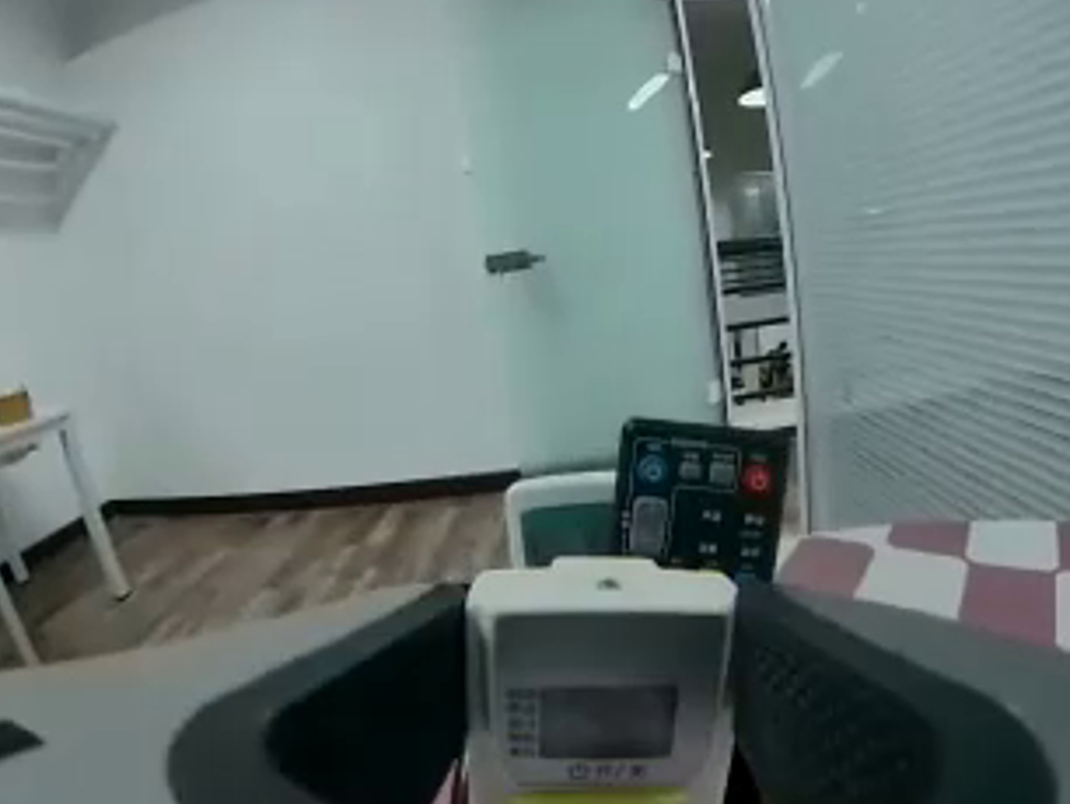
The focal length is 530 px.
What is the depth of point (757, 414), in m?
2.553
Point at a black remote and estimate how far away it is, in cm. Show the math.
Location: (704, 494)
Endpoints: (617, 490), (780, 506)
Span in the image = sqrt((780 - 617)**2 + (506 - 490)**2) = 164 px
Physical span ~ 4.5 cm
Depth = focal length * physical span / span in the image = 530 * 4.5 / 164 = 14.5 cm
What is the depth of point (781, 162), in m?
1.217
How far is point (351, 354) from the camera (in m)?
2.184
